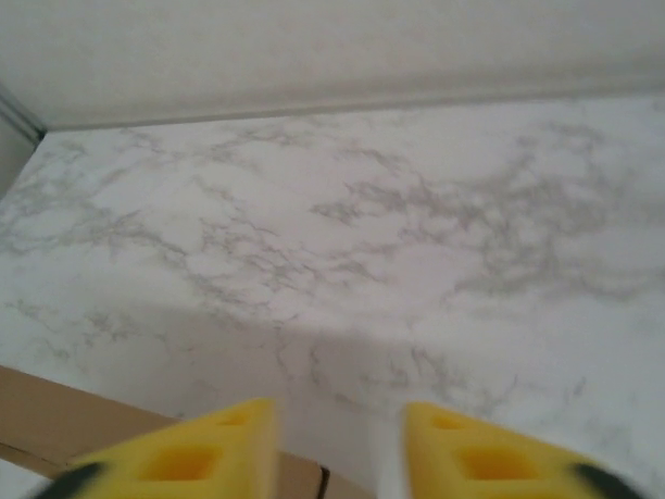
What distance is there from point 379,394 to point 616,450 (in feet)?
0.630

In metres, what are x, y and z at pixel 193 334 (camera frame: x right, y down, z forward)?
(-0.155, 0.095, 0.479)

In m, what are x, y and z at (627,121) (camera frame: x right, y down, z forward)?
(0.334, -0.145, 0.478)

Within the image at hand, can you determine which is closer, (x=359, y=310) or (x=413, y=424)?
(x=413, y=424)

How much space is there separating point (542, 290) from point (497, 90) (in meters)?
0.290

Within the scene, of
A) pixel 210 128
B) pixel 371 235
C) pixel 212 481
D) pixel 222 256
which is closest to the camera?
pixel 212 481

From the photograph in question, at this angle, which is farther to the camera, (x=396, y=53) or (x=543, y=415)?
(x=396, y=53)

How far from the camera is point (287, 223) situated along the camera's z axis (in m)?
0.527

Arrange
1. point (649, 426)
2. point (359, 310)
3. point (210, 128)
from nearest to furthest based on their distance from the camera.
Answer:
point (649, 426), point (359, 310), point (210, 128)

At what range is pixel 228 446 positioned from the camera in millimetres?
70

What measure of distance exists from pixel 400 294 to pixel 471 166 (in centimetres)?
18.1

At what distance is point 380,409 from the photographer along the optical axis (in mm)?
387

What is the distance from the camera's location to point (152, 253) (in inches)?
21.98

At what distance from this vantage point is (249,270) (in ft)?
1.657

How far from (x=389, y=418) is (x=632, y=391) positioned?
7.95 inches

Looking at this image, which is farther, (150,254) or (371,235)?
(150,254)

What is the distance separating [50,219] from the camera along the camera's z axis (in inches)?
25.58

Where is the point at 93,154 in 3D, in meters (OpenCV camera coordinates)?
(-0.394, -0.156, 0.708)

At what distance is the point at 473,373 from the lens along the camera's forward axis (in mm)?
382

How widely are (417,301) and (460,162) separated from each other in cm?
18.6

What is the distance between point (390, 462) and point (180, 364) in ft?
0.800

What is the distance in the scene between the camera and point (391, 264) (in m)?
0.461

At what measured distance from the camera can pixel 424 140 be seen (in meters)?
0.539
